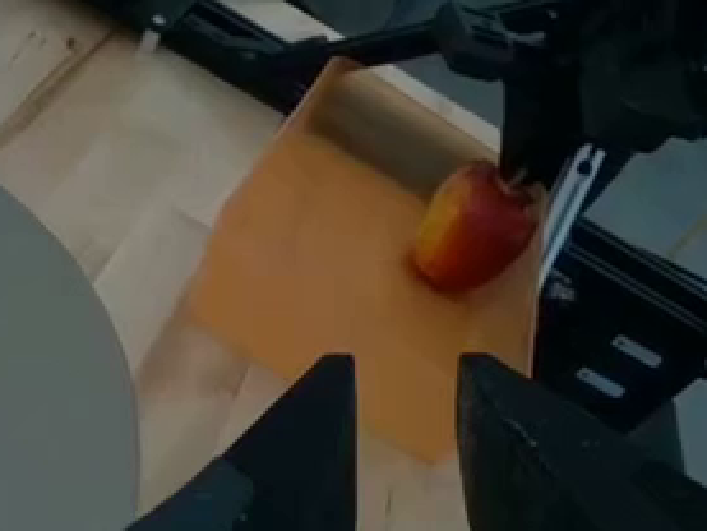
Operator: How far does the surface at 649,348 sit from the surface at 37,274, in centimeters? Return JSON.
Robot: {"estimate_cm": 51}
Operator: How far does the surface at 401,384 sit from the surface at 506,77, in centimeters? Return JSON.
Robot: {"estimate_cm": 19}
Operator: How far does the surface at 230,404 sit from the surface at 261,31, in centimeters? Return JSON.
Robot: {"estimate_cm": 36}
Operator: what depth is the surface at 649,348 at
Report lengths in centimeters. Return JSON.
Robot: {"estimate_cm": 71}
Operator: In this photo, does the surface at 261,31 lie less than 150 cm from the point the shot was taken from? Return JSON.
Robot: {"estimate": true}
